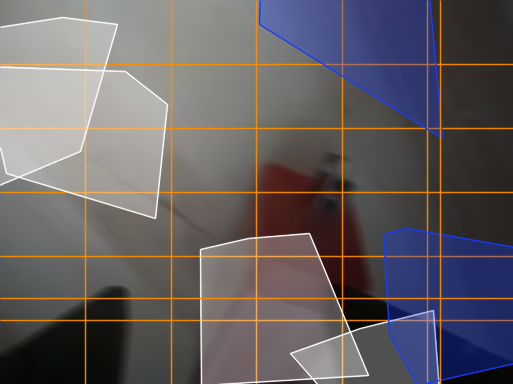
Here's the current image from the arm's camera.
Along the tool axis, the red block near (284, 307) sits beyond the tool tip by 0.7 centimetres.
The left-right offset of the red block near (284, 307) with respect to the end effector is 1.3 centimetres right.
